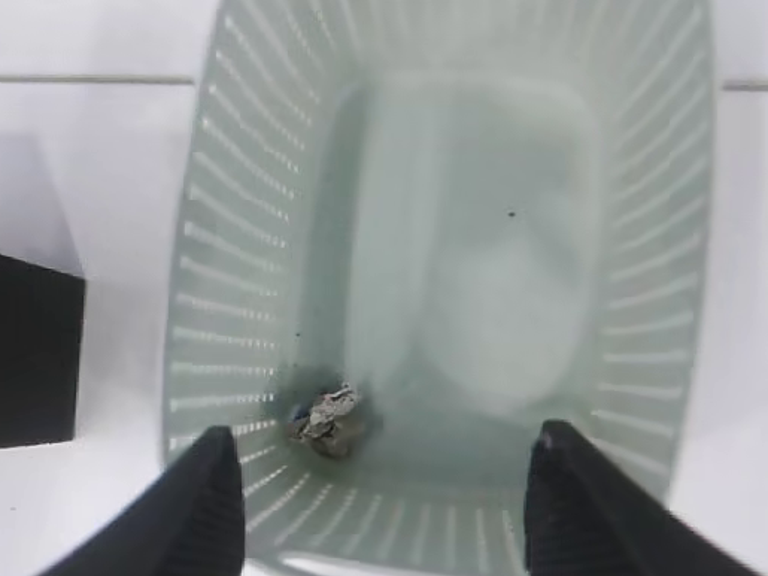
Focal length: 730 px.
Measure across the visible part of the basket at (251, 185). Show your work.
Physical size ≈ 15.8 cm
Edge pixels: (172, 266), (702, 290)
Apparent size = √((702 − 172)² + (290 − 266)²) = 531 px
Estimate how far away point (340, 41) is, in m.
0.298
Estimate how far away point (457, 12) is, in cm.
27.8
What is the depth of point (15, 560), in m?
0.313
